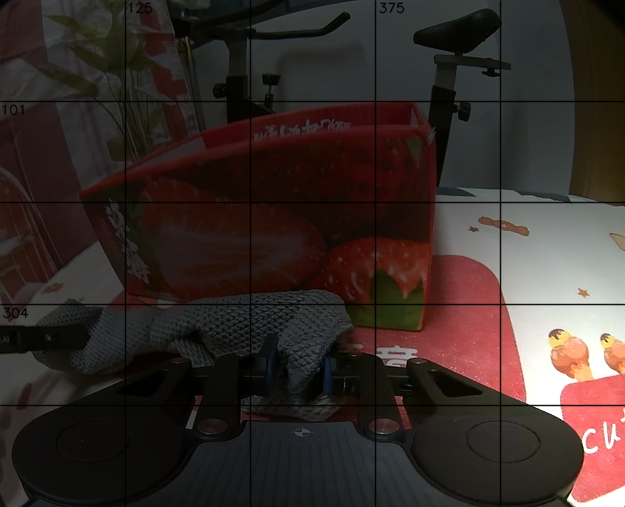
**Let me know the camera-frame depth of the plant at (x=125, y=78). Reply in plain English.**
Its depth is about 0.45 m.

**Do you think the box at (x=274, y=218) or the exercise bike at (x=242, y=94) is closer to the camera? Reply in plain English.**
Pretty sure it's the box.

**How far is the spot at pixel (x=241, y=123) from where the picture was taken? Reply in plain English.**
Approximately 0.35 m.

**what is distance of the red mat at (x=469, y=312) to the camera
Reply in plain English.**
Somewhere near 0.18 m.

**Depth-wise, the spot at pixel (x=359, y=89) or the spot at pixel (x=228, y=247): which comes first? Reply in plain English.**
The spot at pixel (x=228, y=247) is closest.

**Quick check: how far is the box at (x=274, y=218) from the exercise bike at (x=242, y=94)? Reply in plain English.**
Approximately 0.76 m.

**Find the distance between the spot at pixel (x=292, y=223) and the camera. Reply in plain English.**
Roughly 0.16 m from the viewpoint.

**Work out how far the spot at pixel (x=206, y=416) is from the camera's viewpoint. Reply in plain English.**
About 0.06 m from the camera.

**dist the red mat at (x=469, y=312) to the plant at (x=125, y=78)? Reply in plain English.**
Straight line: 0.74 m.

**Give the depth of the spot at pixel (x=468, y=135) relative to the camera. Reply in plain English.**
Roughly 0.80 m.

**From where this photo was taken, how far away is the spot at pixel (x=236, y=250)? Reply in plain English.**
Depth: 0.19 m.

